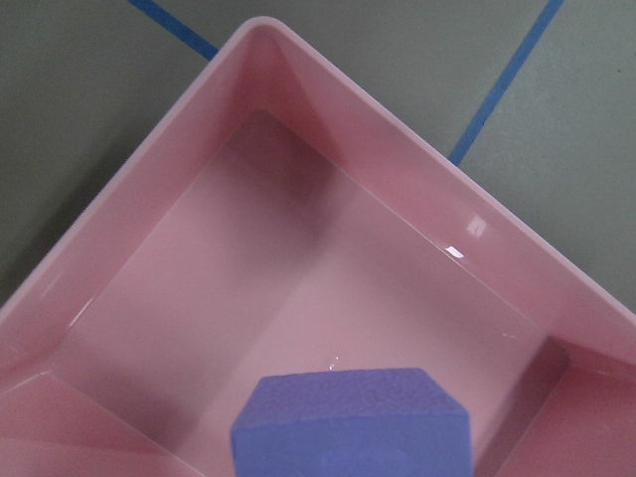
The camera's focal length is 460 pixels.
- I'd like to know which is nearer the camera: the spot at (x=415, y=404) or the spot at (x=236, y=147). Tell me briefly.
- The spot at (x=415, y=404), it seems.
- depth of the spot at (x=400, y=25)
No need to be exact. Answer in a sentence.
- The depth is 34cm.
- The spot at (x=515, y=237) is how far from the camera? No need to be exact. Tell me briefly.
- Somewhere near 25cm.
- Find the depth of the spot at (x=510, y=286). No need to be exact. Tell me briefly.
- 32cm, roughly.
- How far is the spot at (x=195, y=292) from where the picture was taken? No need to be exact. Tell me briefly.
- 31cm from the camera.
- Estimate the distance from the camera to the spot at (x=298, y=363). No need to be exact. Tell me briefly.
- About 32cm from the camera.
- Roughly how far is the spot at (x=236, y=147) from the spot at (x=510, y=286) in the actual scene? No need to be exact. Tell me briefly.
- Estimated: 21cm.
